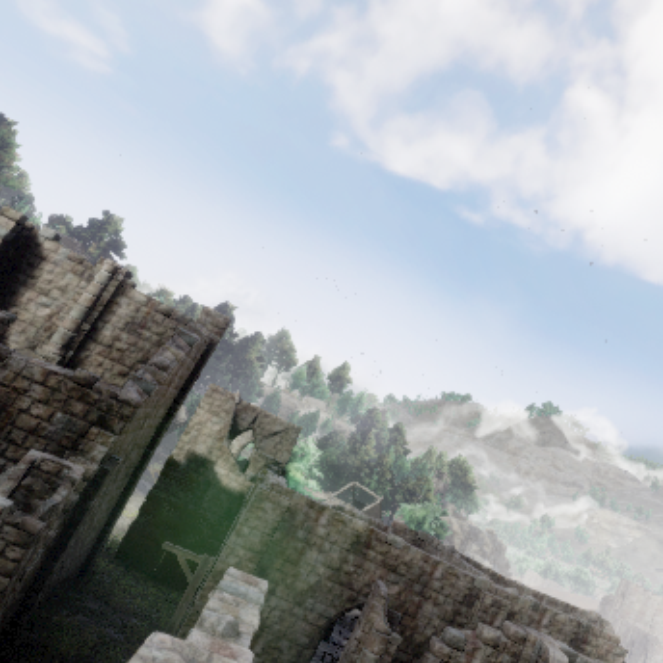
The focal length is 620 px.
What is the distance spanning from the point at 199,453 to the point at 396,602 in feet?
56.7

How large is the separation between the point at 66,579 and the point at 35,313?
11.6 meters

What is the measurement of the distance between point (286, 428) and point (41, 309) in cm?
1779

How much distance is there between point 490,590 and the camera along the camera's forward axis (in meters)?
23.4

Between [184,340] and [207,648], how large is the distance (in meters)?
19.9

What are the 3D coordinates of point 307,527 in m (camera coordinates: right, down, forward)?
(-0.73, 7.50, 23.50)

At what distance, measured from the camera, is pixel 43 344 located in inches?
1174

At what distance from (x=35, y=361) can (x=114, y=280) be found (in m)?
9.99

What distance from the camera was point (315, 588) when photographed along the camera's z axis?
23.1 m

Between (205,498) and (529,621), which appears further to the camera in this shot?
(205,498)

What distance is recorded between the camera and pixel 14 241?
30318mm

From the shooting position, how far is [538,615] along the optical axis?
76.9 ft

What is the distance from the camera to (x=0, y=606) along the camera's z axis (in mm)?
15275

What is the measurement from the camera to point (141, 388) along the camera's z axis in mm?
22310

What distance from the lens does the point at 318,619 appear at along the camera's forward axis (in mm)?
22867

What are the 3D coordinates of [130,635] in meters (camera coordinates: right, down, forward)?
(-7.25, 11.47, 24.21)

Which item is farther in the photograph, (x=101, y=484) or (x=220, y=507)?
(x=220, y=507)

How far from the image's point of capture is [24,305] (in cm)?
3026

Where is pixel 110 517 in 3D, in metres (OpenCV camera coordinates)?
(-9.40, 8.38, 29.05)

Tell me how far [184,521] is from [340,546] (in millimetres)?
15580

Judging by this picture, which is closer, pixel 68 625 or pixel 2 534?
pixel 2 534

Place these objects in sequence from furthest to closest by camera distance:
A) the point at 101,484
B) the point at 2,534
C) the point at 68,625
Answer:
the point at 68,625 → the point at 101,484 → the point at 2,534

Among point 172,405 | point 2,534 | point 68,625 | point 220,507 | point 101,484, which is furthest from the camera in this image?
point 220,507
